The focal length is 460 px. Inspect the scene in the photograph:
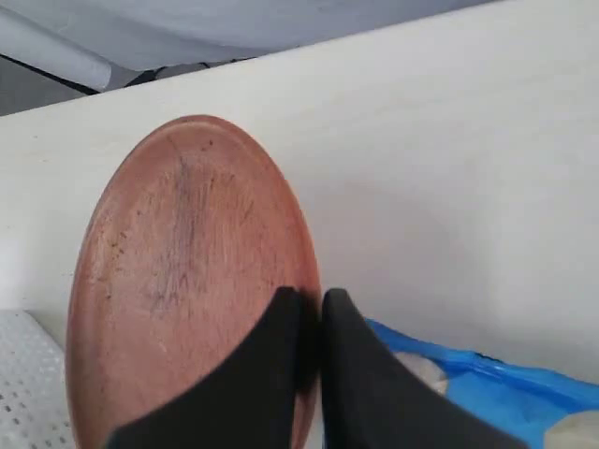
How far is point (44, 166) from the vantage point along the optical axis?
14.33 inches

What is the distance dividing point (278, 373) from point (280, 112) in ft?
0.670

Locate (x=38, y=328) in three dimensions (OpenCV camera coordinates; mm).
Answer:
(-184, 86, 330)

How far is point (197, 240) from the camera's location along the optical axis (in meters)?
0.174

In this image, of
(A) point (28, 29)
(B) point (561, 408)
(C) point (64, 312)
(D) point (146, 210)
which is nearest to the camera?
(B) point (561, 408)

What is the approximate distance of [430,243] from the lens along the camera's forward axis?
0.209 metres

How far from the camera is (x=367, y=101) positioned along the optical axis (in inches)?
9.35

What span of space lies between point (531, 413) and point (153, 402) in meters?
0.136

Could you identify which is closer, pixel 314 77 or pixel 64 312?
pixel 314 77

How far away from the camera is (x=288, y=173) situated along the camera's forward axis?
0.836 ft

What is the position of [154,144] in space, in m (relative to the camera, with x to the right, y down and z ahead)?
(-0.058, -0.026, 0.189)

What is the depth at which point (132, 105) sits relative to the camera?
1.073 ft

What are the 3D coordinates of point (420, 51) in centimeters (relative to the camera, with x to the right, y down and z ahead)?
(6.0, -7.6, 22.8)

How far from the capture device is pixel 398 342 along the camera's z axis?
0.656 feet

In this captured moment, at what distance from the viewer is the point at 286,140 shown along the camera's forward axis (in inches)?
10.17

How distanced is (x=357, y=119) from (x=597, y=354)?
14.4 centimetres

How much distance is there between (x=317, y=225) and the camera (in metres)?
0.240

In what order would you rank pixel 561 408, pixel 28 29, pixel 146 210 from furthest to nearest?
pixel 28 29, pixel 146 210, pixel 561 408

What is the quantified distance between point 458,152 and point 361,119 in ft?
0.171

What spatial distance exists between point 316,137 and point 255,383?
188 mm

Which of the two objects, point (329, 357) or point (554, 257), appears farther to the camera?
point (554, 257)

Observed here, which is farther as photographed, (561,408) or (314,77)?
(314,77)

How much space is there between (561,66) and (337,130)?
10.3cm
